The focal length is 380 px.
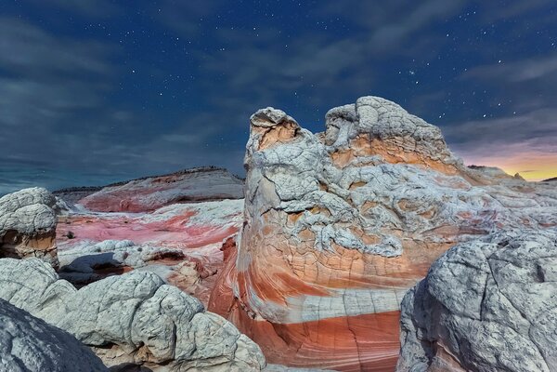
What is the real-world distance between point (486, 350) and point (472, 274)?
1.59 ft

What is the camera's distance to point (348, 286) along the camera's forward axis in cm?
525

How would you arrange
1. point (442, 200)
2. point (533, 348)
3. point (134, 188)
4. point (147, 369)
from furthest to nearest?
point (134, 188) > point (442, 200) > point (147, 369) > point (533, 348)

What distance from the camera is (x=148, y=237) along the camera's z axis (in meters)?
15.9

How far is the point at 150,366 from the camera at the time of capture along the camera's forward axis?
13.4 feet

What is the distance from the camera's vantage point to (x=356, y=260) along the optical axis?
5359mm

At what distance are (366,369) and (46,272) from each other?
4143mm

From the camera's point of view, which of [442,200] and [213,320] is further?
[442,200]

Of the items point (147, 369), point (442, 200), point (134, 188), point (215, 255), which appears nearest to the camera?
point (147, 369)

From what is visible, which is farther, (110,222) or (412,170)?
(110,222)

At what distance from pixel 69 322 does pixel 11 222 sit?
421cm

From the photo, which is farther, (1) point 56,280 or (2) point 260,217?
(2) point 260,217

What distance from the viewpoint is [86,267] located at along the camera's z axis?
359 inches

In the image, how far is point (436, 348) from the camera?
2861 millimetres

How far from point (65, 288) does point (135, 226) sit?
48.5ft

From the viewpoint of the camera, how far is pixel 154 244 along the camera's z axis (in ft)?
46.9

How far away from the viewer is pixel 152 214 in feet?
72.5

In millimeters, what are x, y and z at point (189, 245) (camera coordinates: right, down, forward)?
(-3310, 2201, 14062)

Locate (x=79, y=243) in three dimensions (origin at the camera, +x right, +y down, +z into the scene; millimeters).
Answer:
(-6988, 2003, 13219)

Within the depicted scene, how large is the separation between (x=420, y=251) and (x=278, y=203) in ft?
7.07

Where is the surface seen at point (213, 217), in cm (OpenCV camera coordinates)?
(-308, 147, 1775)

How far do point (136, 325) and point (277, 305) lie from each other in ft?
7.01

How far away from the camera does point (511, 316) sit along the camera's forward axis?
232 cm
